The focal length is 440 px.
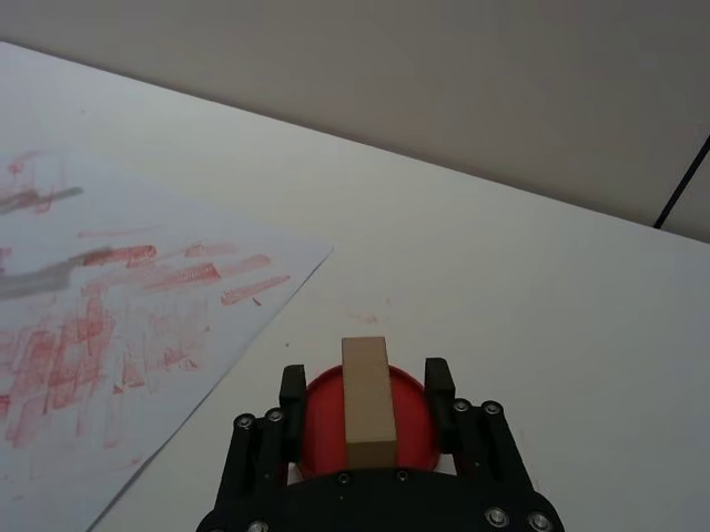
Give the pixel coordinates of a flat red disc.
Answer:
[322, 416]

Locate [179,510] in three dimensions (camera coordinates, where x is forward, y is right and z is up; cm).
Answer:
(16.9, -6.7, -9.5)

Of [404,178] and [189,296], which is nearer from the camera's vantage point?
[189,296]

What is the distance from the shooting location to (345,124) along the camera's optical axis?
1.313ft

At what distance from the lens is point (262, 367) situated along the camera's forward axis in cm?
22.0

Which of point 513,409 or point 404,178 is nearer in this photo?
point 513,409

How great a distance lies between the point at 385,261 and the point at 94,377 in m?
0.17

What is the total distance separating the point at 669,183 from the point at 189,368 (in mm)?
332

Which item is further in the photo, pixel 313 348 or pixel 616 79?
pixel 616 79

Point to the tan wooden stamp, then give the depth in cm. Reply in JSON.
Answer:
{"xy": [367, 399], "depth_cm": 15.3}

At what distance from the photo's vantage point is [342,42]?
1.166 ft

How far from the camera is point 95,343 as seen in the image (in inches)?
8.84

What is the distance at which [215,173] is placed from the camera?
351 millimetres

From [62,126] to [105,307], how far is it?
0.825 feet

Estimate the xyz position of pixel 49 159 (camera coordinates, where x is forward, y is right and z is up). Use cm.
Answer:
(35.6, -24.9, 8.9)

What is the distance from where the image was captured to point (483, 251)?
0.29m

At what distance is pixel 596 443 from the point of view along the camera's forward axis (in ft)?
0.65

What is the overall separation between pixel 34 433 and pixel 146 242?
0.433ft

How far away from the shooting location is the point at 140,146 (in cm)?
37.7
